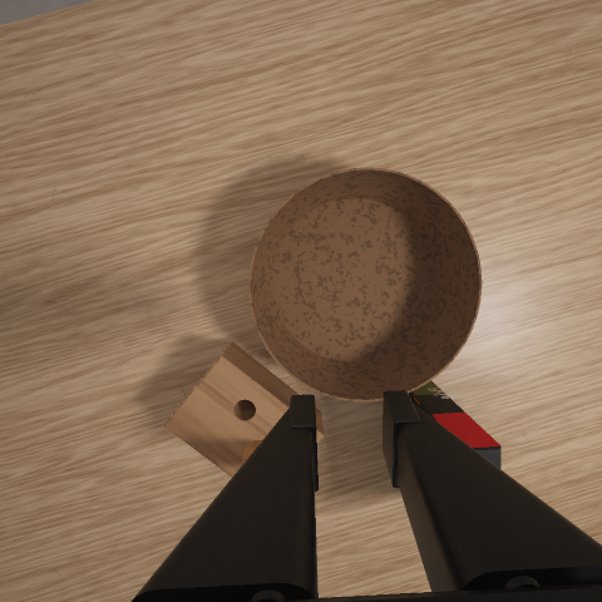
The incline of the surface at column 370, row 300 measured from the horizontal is 0 degrees.
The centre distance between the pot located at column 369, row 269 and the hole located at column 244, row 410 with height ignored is 8.4 centimetres.
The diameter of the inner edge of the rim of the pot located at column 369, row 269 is 10.5 centimetres.
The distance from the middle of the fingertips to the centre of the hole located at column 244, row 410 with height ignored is 4.9 centimetres.
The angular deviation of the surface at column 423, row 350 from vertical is 12 degrees.
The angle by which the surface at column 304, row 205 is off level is 77 degrees.
